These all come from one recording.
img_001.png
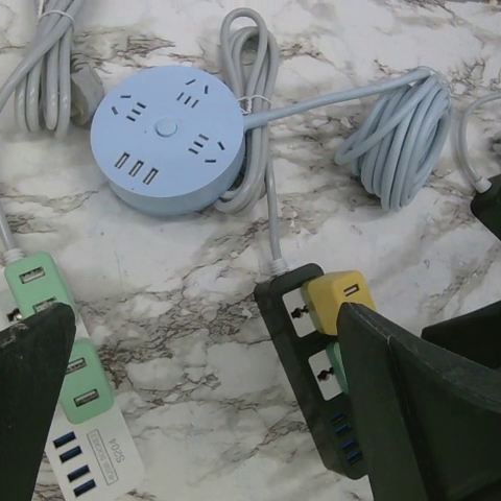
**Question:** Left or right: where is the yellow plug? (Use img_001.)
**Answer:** right

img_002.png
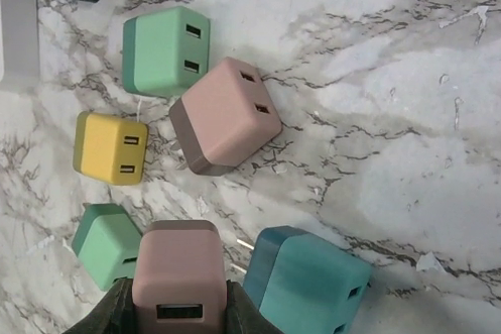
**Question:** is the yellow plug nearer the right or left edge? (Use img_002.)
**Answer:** left

